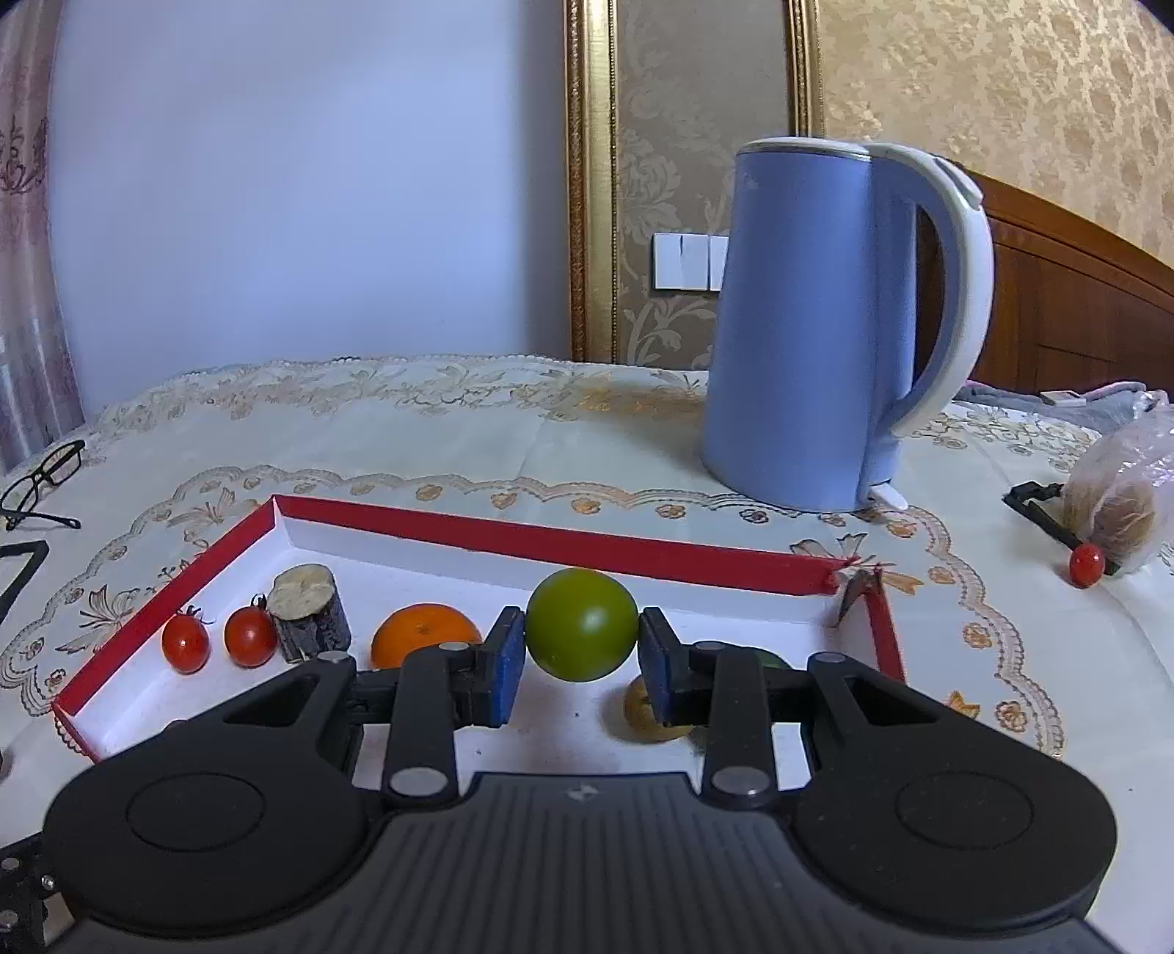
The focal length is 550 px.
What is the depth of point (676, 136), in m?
0.70
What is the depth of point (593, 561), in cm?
25.2
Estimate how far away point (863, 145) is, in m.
0.24
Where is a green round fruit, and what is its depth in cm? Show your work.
Pixel: (580, 617)
Endpoints: (581, 569), (581, 681)
Size in pixels = 681 - 569 = 112 px
Real size ≈ 2.9 cm
Distance from the camera = focal length × real size / size in pixels = 550 × 2.9 / 112 = 14.2 cm
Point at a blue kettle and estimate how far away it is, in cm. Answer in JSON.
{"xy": [813, 398], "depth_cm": 30.3}
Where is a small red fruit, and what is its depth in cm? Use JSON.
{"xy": [185, 637], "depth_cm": 20.0}
